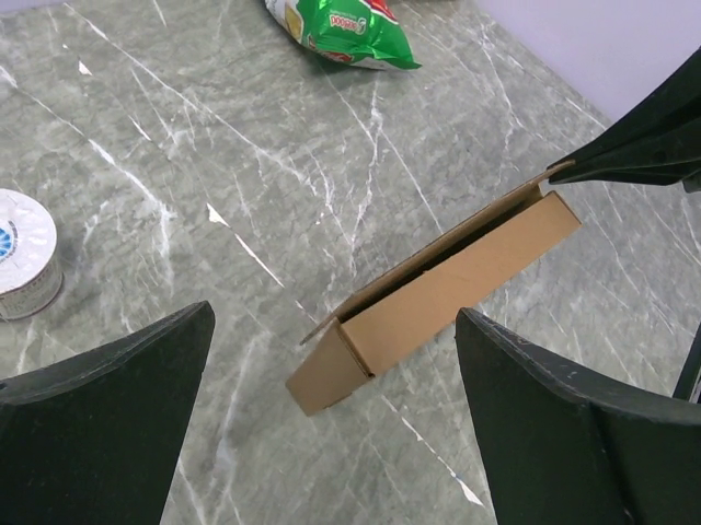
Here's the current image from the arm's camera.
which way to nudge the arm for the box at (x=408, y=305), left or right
right

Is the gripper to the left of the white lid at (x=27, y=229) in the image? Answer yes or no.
No

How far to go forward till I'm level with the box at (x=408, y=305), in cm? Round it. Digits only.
4

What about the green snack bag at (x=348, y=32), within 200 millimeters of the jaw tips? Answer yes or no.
No

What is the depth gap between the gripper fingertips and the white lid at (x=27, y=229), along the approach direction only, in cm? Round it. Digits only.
9

